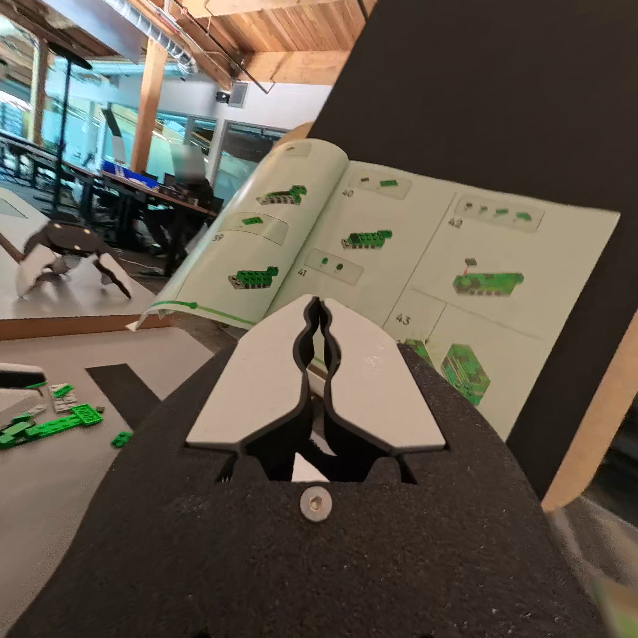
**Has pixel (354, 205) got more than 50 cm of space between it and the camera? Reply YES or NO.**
NO

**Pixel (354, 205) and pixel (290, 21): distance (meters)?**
5.061 m

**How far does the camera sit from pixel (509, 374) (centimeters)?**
16.7 cm

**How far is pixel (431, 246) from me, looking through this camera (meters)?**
0.202 m

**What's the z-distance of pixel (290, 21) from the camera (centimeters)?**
352.8 cm

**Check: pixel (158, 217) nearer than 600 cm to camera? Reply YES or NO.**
YES

